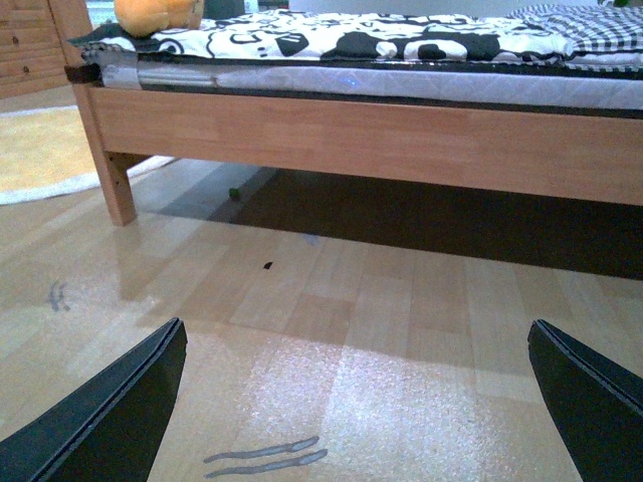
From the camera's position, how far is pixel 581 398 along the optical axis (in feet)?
0.272

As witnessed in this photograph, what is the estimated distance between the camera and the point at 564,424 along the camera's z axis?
8.9cm

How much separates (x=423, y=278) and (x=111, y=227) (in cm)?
92.5

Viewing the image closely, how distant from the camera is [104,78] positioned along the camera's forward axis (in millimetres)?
997

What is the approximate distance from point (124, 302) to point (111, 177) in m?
0.425

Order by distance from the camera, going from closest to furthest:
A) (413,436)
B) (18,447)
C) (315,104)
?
(18,447) < (413,436) < (315,104)

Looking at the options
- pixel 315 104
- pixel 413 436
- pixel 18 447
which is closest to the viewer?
pixel 18 447

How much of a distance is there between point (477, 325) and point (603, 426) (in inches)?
32.86

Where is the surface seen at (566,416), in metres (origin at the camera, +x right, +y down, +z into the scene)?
(0.054, 0.038, 0.088)

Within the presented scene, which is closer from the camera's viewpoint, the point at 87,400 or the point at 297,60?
the point at 87,400

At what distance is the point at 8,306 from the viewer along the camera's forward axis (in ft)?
2.956

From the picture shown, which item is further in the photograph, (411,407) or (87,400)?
(411,407)

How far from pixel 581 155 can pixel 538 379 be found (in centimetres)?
87.4

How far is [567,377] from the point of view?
0.285 ft

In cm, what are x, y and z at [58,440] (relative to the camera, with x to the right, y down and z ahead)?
(-4.2, 3.1, 6.3)

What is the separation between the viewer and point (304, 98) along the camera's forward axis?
90.1cm

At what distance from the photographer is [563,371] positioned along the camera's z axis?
0.088 m

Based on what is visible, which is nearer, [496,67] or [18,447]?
[18,447]

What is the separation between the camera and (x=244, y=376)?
74.2cm

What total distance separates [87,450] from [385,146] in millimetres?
881

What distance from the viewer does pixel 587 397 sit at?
0.266ft

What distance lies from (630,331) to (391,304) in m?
0.495

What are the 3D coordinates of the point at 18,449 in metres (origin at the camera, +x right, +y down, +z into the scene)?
(-0.047, 0.032, 0.061)
